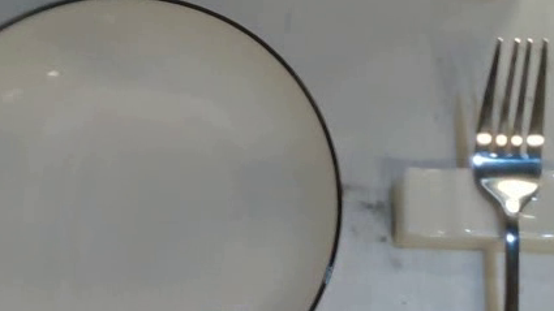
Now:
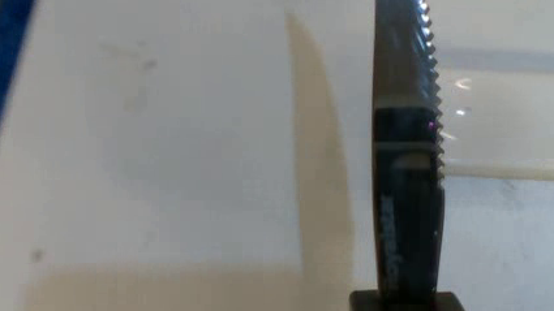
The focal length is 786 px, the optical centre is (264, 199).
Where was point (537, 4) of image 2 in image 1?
out of view
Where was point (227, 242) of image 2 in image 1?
out of view
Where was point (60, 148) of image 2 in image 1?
out of view
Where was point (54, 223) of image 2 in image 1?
out of view
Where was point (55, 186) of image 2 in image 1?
out of view
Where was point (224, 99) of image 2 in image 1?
out of view
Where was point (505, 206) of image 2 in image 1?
out of view
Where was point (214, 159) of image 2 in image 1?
out of view
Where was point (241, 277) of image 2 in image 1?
out of view
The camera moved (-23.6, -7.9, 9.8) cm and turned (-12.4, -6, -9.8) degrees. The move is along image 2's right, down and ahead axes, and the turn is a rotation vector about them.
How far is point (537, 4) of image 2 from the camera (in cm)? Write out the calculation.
Same point in image 1: out of view, so can't triangulate
Estimated depth ≈ 26.1 cm
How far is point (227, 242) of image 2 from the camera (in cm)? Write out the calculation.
Same point in image 1: out of view, so can't triangulate
Estimated depth ≈ 26.7 cm
